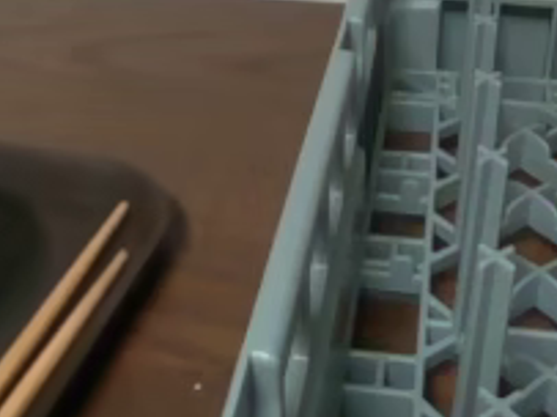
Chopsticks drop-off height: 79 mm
i need the depth for the chopsticks at (20, 385)
In cm, please. A rough figure will do. Just the number.
Answer:
32
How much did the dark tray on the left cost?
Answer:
The photo can't show what the tray cost.
How far from the camera would you say point (157, 303) is? In cm, please. A rough figure will do. Just the number.
Answer:
37
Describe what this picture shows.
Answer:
A grey plastic rack with an open lattice base stands on a dark brown wooden surface, next to a dark tray with two wooden chopsticks on it.
Are the camera and point (369, 9) less than 81 centimetres apart? Write 1 for yes and 0 for no.
Answer:
1
Taking 88 centimetres as the threshold, is point (26, 179) beyond it from the camera? Write 1 for yes and 0 for no.
Answer:
0
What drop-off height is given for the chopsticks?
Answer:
79 mm
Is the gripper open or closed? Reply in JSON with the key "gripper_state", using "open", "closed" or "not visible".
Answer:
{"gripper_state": "not visible"}
